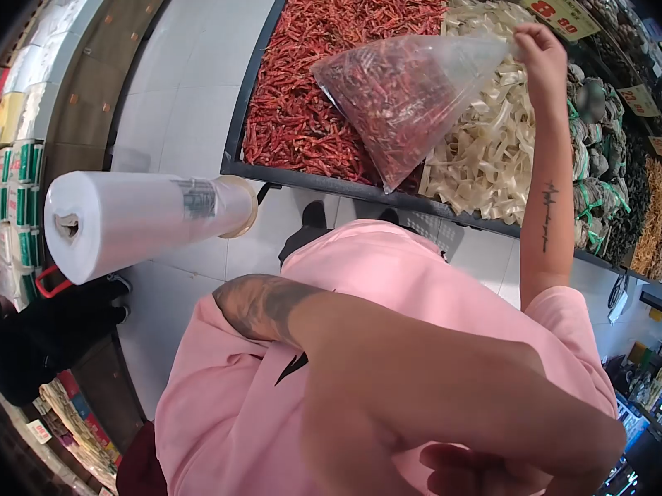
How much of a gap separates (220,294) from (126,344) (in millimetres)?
2402

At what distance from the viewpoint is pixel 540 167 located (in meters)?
0.231

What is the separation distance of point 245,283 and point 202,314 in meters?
0.079

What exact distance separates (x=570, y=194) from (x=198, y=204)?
442 millimetres

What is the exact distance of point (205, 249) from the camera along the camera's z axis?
1.440 metres

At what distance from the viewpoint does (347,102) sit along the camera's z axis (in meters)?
0.370

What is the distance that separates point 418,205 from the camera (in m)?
0.503

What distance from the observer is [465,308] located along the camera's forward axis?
0.206 m

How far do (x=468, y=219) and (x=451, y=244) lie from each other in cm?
100.9

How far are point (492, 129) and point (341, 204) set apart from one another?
102.3 cm

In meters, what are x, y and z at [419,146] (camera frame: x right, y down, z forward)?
(0.145, -0.168, 0.375)

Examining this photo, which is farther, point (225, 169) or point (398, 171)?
point (225, 169)

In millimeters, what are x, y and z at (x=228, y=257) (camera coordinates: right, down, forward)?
(-621, 57, 1453)

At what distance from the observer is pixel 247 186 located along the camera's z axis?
1.306ft

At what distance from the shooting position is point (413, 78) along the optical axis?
30.1 centimetres

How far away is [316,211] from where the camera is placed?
4.634ft

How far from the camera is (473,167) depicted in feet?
1.444

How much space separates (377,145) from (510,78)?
1.156ft

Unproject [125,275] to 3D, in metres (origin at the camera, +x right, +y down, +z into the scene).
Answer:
(-1.599, 0.220, 1.484)
